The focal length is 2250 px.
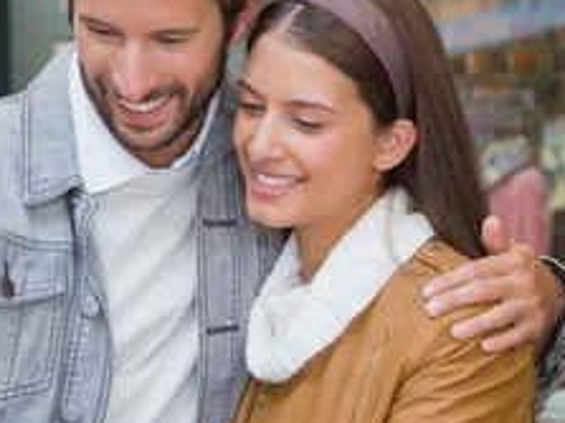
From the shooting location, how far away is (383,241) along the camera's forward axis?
7.06ft

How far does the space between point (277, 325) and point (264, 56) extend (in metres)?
0.26

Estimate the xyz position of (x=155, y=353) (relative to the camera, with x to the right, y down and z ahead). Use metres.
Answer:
(-0.13, 0.14, 2.28)

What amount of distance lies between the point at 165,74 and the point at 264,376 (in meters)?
0.32

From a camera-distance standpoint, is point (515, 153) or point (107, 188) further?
point (515, 153)

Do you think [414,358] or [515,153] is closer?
[414,358]

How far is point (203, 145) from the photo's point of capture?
2.33m

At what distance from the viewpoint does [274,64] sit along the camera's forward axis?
84.1 inches

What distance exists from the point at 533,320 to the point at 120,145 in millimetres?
472

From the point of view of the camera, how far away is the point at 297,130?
214 cm

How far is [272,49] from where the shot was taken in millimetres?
2139

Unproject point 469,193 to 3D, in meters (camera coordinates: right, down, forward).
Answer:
(0.19, -0.02, 2.25)

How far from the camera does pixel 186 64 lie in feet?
7.29

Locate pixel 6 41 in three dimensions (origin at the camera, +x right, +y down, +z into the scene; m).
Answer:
(-1.57, -0.96, 12.98)

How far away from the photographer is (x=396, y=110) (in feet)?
7.11

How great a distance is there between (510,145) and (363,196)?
175 inches

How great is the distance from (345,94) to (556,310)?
0.36 meters

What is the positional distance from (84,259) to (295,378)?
261mm

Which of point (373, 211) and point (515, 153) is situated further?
point (515, 153)

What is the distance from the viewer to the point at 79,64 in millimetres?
2334

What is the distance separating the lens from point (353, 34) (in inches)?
83.6
